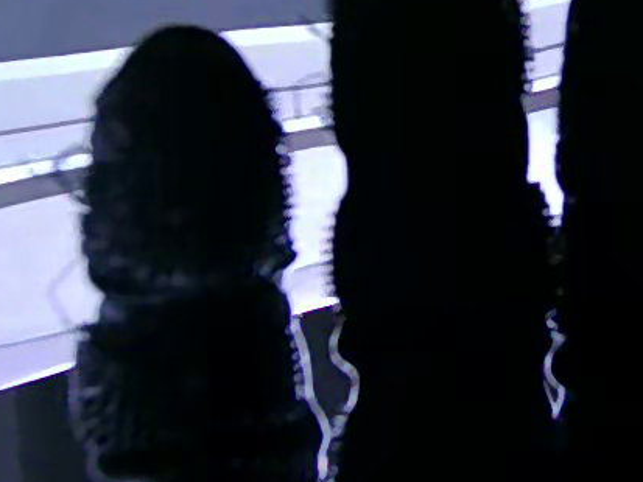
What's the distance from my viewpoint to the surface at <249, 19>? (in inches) 21.5 inches
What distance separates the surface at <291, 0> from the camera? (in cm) 54.9 centimetres
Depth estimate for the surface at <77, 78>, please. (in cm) 53.4 centimetres
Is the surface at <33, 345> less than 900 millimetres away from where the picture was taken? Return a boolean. true
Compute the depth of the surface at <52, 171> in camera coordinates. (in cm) 56.6 centimetres
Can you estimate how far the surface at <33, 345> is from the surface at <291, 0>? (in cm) 31.0 centimetres
